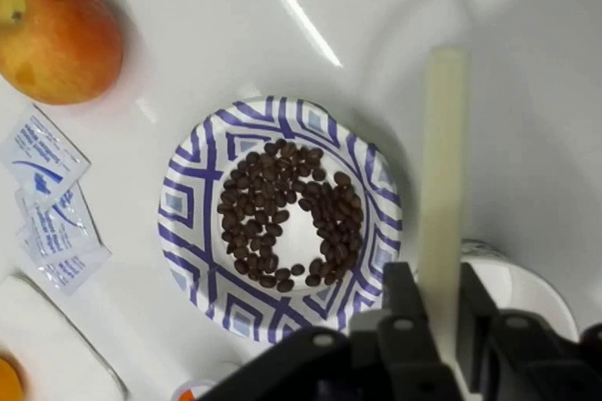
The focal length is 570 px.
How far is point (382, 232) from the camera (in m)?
0.337
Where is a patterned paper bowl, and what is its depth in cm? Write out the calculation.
Pixel: (253, 310)
Opposite edges: (162, 240), (397, 194)
Span in pixels = √((397 - 162)² + (240 - 194)²) = 239 px
Real span ≈ 15.3 cm
Distance from the camera = focal length × real span / span in pixels = 570 × 15.3 / 239 = 36.5 cm
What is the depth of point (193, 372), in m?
0.414
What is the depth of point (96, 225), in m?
0.408
